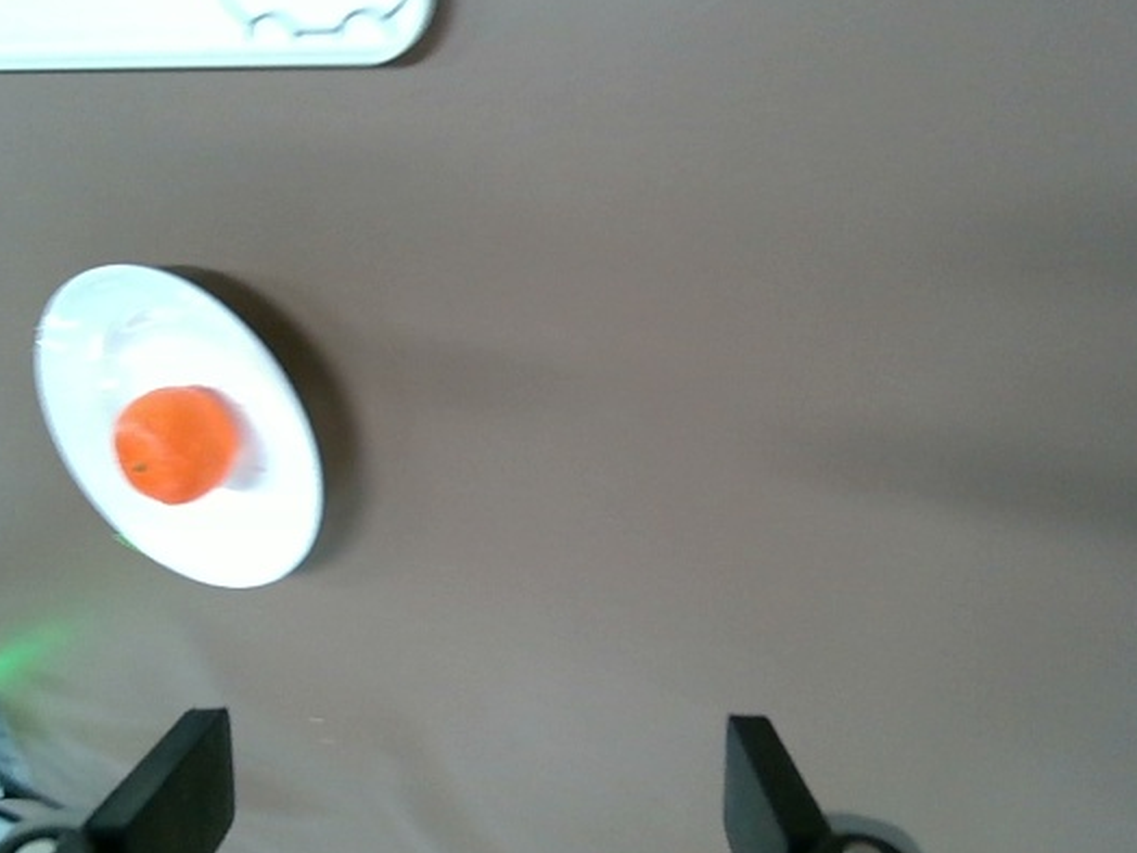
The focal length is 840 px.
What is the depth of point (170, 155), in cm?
46.7
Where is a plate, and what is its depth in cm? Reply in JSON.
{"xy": [257, 535], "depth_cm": 55.4}
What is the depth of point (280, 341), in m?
0.49
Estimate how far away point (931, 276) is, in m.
0.34
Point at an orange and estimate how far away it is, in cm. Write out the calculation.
Position in the image: (174, 443)
Endpoints: (122, 471), (236, 414)
Apparent size = √((236 − 122)² + (471 − 414)²) = 127 px
True size ≈ 7.6 cm
Distance = focal length × true size / apparent size = 840 × 7.6 / 127 = 50.3 cm
